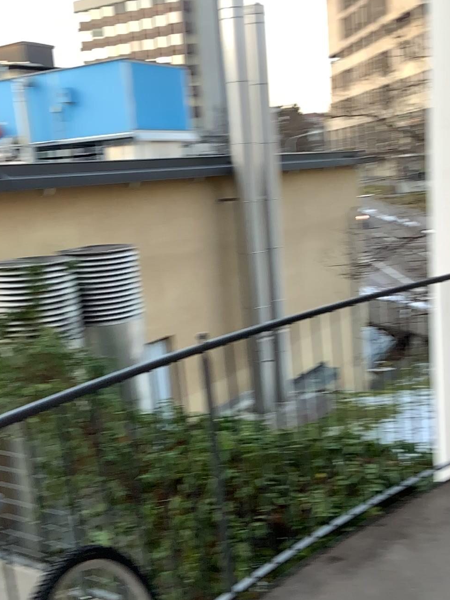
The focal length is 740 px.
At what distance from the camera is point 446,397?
4.25m

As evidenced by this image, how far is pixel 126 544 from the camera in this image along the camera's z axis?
2267 mm

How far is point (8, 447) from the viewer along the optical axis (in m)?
1.98

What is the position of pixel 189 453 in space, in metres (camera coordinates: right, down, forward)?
(-0.12, 0.54, 2.57)

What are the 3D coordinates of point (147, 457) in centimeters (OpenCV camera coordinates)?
(-25, 52, 243)

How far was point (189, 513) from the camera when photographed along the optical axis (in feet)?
8.36

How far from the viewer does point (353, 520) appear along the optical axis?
3215mm

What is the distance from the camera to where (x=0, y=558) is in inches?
73.7

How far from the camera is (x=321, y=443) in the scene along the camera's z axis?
3115 mm

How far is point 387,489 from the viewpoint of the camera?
3370mm

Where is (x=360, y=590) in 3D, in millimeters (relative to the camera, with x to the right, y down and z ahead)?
(509, 1092, 2736)

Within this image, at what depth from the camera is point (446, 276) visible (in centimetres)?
407
